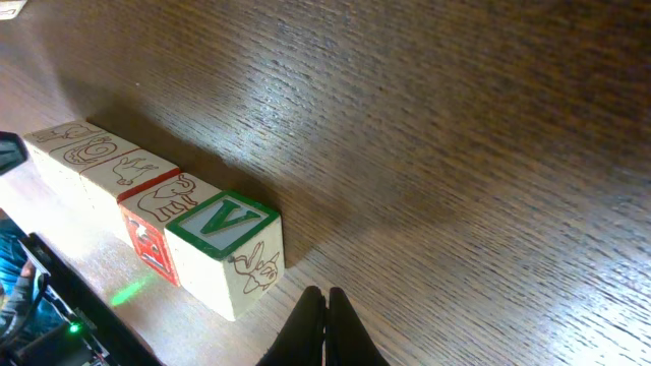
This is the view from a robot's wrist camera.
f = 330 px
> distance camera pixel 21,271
145.5 centimeters.
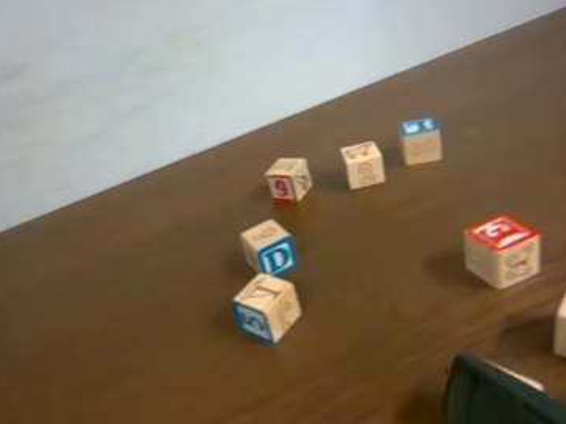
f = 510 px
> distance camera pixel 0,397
34.3 centimeters.
